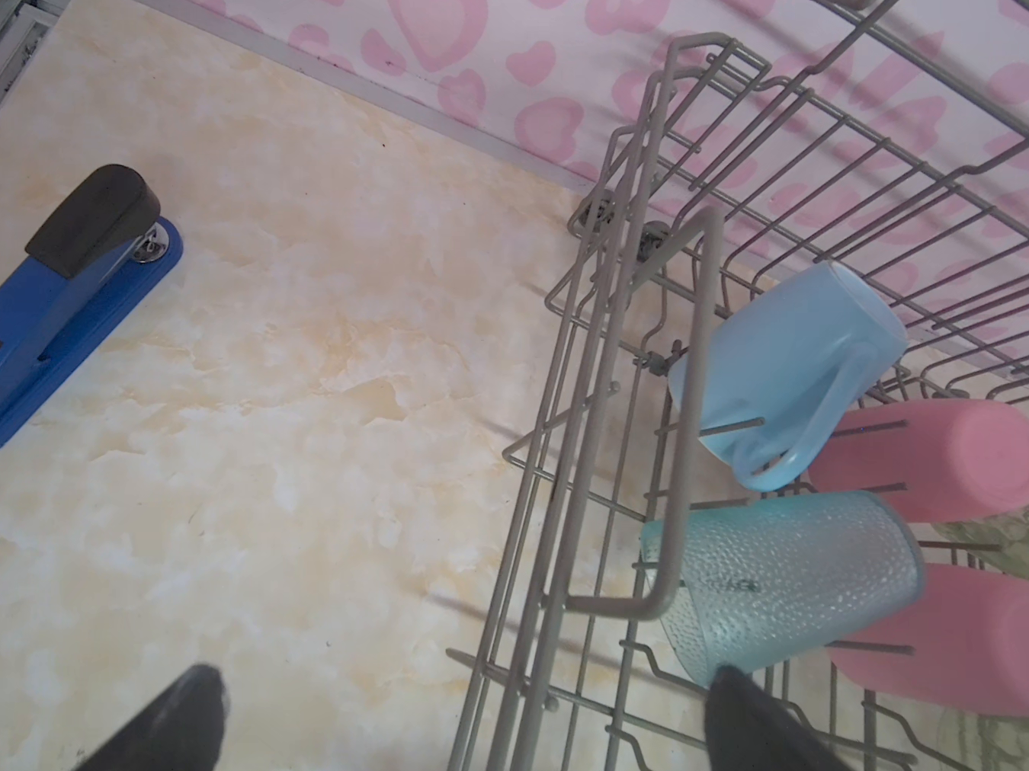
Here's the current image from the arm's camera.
If the picture were mirrored top-to-bottom, would the pink tumbler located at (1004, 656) then sit nearer the bottom edge than the blue stapler?
[A] yes
[B] no
B
Would it be wrong to say the pink tumbler is in the left half of the picture?
[A] no
[B] yes
B
If the light-blue mug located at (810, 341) slid steadily leftward across the picture while the blue stapler stayed put, would their side-to-side gap shrink at first?
[A] yes
[B] no
A
If the image is rotated 180 degrees, which side of the pink tumbler does the light-blue mug end up on: left or right?
[A] right
[B] left
A
If the image is revealed gradually from the bottom up, which of the light-blue mug or the pink tumbler appears first?
[A] the pink tumbler
[B] the light-blue mug
A
